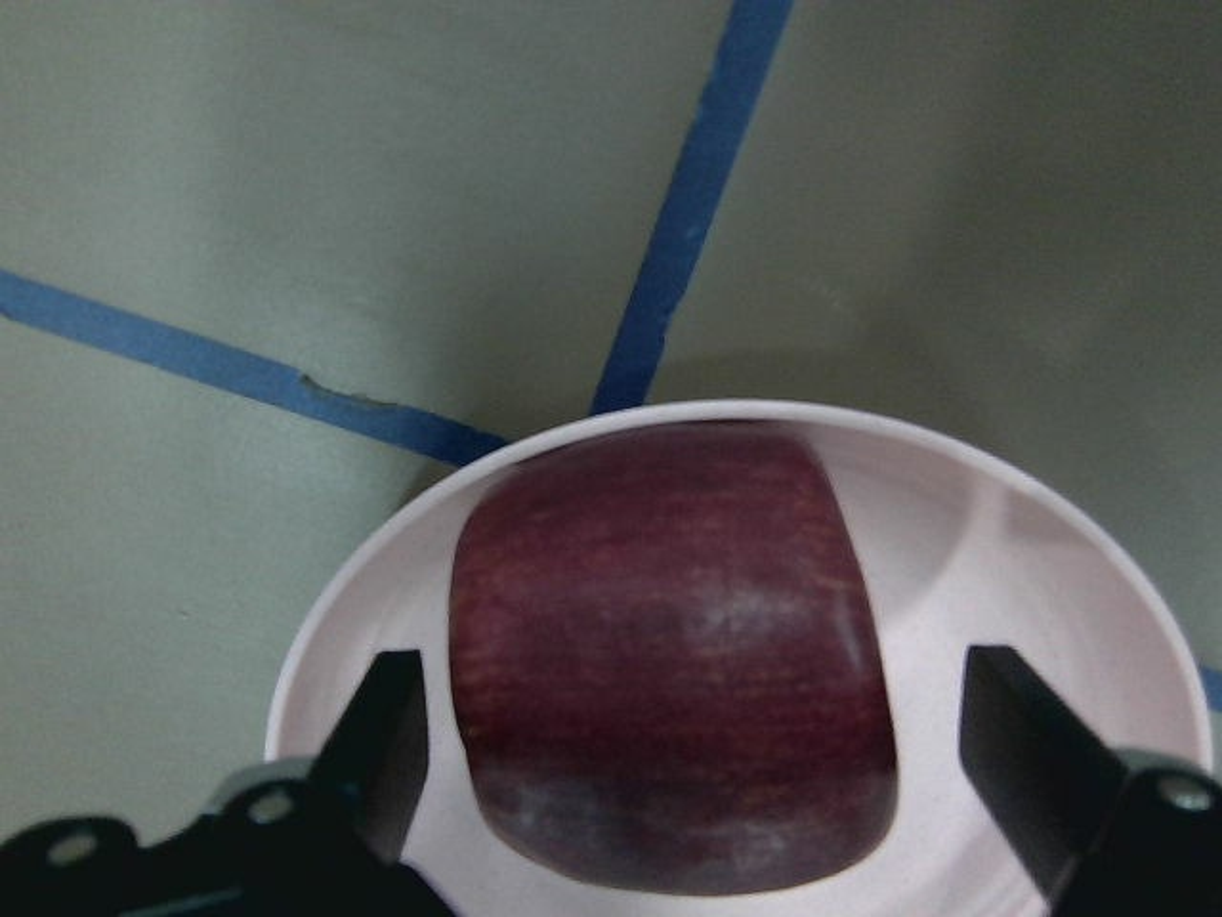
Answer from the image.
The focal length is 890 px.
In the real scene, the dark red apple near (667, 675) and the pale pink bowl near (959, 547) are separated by 4 in, point to point.
